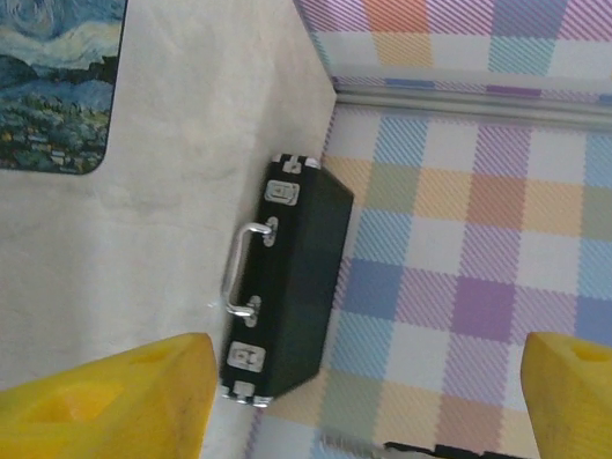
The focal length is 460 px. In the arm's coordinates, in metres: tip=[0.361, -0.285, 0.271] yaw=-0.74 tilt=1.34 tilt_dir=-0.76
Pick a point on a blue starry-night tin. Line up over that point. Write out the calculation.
Blue starry-night tin: at (52, 34)
Spot straight below the gripper: left of the image
Gap right in the image ≈ 0.107 m
Gap up in the image ≈ 0.043 m
Image right, in the arm's axes = (cos(yaw), sin(yaw)) = (cos(-0.74), sin(-0.74)) = (0.738, -0.674)
Image up, in the arm's axes = (-sin(yaw), cos(yaw)) = (0.674, 0.738)
Move = gap right × image right + gap up × image up = 0.107 × (0.738, -0.674) + 0.043 × (0.674, 0.738) = (0.108, -0.040) m
New position = tip + move = (0.361, -0.285) + (0.108, -0.040) = (0.469, -0.325) m
Length of the move = √(0.108² + (-0.040)²) = 0.115 m
Lined up before the move (within 0.02 m)? 0.115 ≥ 0.02, so no
